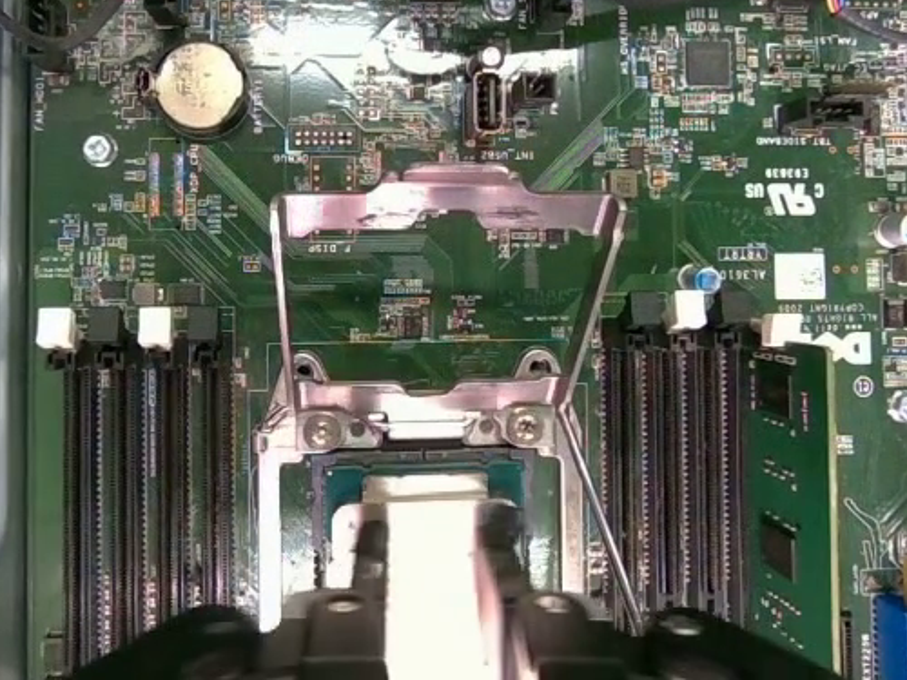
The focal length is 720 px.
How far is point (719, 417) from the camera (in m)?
0.170
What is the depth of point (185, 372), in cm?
16.4
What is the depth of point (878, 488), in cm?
17.7
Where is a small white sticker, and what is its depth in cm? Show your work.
Location: (800, 272)
Endpoints: (775, 276), (824, 276)
Size in the image = 824 - 775 = 49 px
True size ~ 1.3 cm
Depth = focal length * true size / size in the image = 720 * 1.3 / 49 = 19.1 cm
